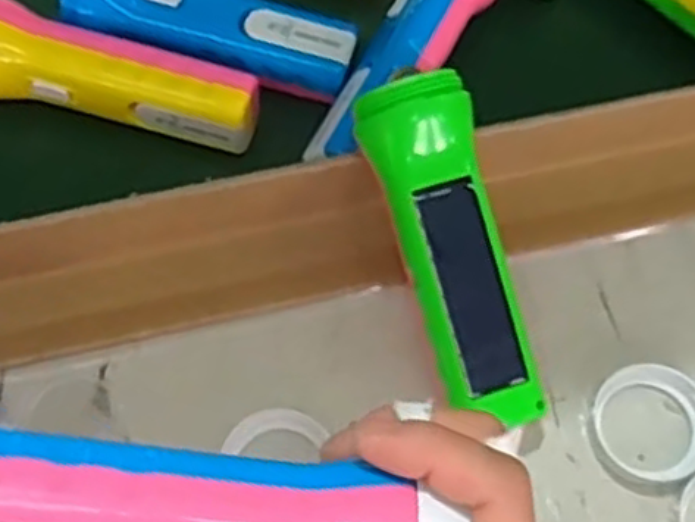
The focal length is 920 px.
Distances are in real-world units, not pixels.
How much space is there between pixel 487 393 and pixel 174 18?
262 millimetres

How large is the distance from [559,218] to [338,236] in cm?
11.1

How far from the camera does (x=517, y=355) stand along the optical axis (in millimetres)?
401

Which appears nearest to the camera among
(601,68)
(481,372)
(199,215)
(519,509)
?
(519,509)

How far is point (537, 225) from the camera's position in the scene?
463mm

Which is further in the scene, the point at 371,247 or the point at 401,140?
the point at 371,247

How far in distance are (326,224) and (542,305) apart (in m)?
0.113

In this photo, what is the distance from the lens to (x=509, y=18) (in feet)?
1.854

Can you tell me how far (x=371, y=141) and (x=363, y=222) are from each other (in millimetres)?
60

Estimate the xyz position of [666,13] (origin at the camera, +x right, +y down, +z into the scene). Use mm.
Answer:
(179, -138, 533)

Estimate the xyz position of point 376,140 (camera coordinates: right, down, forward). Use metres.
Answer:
(0.012, -0.051, 0.398)

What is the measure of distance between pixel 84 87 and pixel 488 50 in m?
0.245

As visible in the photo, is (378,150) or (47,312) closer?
(378,150)

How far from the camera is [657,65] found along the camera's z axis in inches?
21.50

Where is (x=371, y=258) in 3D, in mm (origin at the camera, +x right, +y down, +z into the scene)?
(11, -1, 455)

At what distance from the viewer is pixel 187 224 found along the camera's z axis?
0.436m

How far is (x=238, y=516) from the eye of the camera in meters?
0.226

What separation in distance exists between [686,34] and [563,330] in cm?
20.1

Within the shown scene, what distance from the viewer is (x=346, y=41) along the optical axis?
1.643 ft

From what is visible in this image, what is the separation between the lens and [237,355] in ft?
1.453

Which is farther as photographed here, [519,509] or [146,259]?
[146,259]

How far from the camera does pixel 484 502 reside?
22.2cm

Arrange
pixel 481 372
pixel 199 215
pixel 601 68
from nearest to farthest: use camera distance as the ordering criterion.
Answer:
pixel 481 372
pixel 199 215
pixel 601 68
